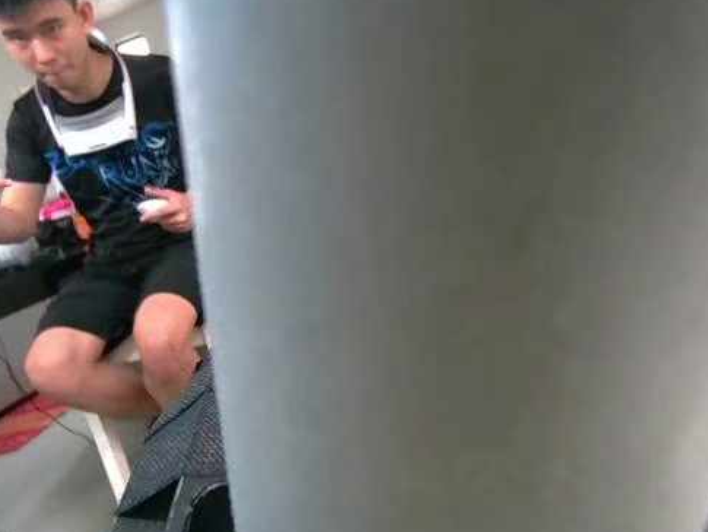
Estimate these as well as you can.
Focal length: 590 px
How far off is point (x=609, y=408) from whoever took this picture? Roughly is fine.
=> 4 centimeters
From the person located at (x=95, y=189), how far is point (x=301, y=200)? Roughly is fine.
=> 121 centimeters
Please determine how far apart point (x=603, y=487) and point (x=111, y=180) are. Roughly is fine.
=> 120 centimeters
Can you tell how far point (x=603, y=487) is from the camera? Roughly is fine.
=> 5 centimeters
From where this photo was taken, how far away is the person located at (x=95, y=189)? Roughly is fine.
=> 114 centimeters
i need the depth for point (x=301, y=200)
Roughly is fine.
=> 4 centimeters
